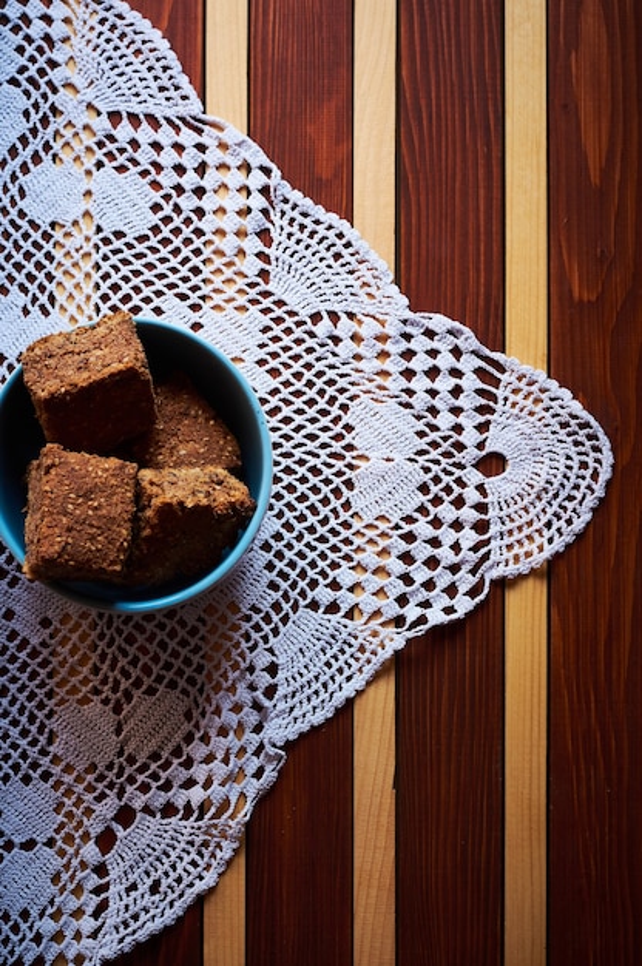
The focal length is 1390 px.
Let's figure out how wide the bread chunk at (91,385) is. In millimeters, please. 50
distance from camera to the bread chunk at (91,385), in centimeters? 54.6
